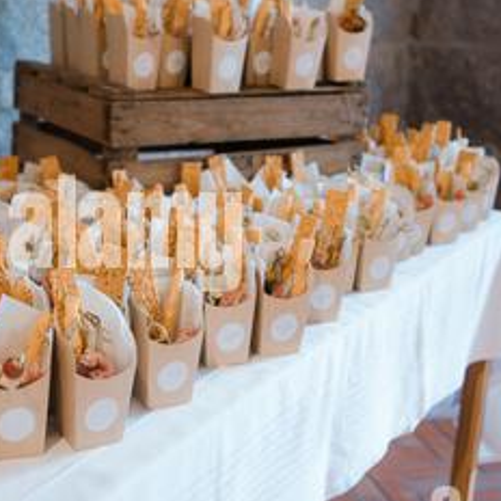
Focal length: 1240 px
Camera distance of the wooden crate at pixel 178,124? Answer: 158.9 centimetres
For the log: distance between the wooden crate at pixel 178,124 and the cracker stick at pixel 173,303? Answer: 47.8 centimetres
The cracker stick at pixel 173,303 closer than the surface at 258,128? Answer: yep
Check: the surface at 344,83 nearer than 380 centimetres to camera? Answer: yep
